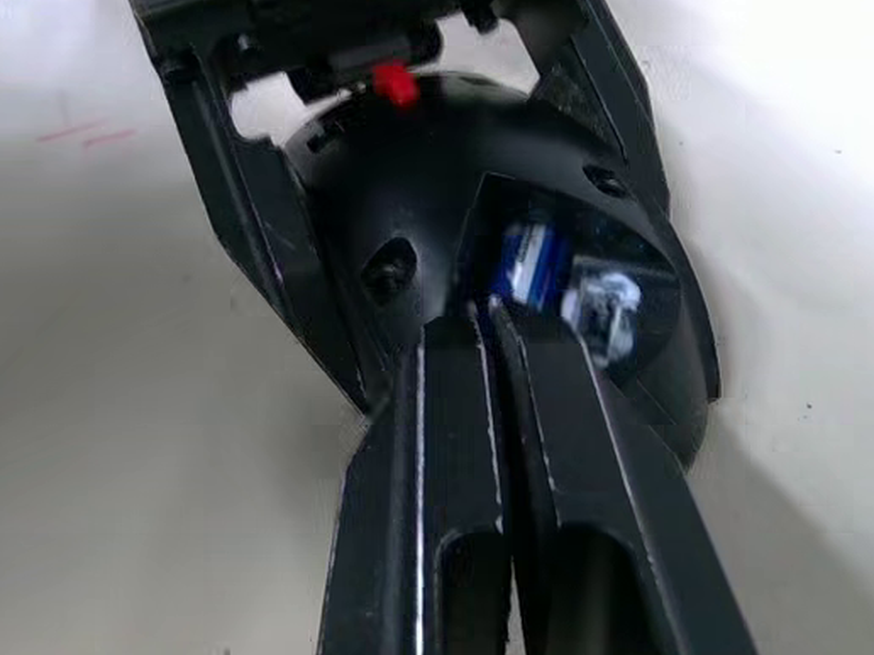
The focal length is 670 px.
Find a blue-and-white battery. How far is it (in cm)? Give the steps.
Position in the image: (531, 280)
Edge pixels: (502, 258), (566, 273)
Apparent span = sqrt((566 - 502)**2 + (273 - 258)**2) = 66 px
Physical span ~ 1.1 cm
Distance = focal length * physical span / apparent span = 670 * 1.1 / 66 = 11.2 cm
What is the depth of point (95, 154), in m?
0.191
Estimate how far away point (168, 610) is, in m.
0.102
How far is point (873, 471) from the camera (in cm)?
10.3
